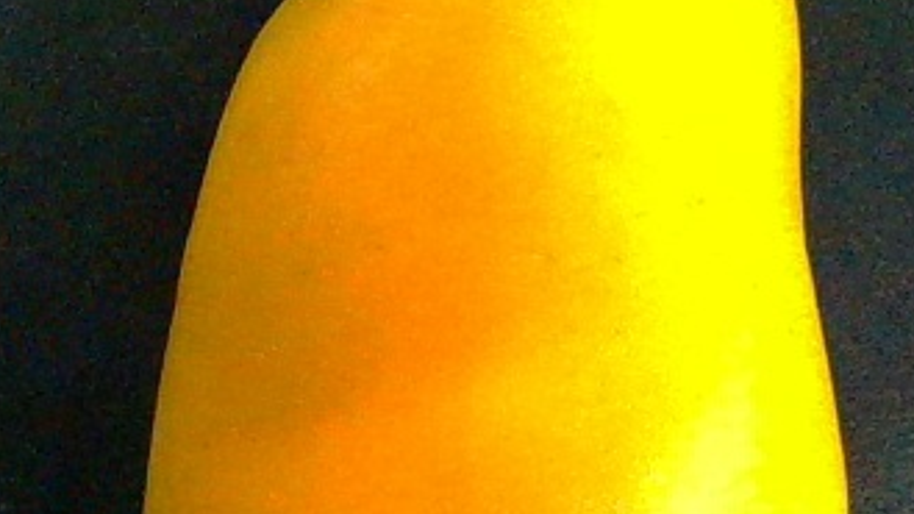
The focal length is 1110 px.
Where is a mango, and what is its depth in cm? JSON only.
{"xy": [498, 490], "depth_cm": 7.6}
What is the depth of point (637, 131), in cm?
8.7
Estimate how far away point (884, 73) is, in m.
0.142
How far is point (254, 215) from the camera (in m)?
0.093
